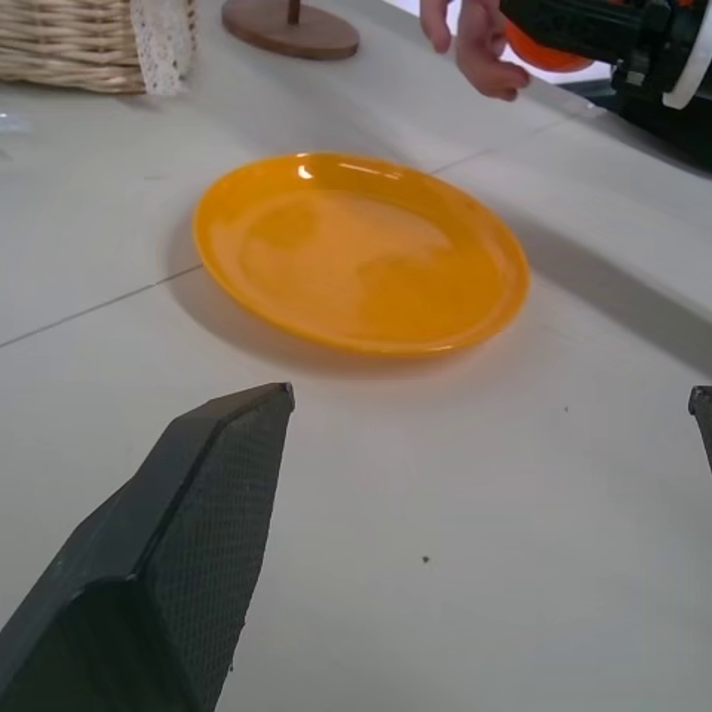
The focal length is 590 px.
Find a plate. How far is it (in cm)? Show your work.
Location: (356, 252)
Opposite edges: (195, 213), (524, 295)
Span in pixels = sqrt((524 - 195)^2 + (295 - 213)^2) = 339 px
Physical span ≈ 18.5 cm
Distance = focal length * physical span / span in pixels = 590 * 18.5 / 339 = 32.2 cm
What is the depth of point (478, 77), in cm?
37.1
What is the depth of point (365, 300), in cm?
32.4
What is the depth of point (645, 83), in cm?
32.4
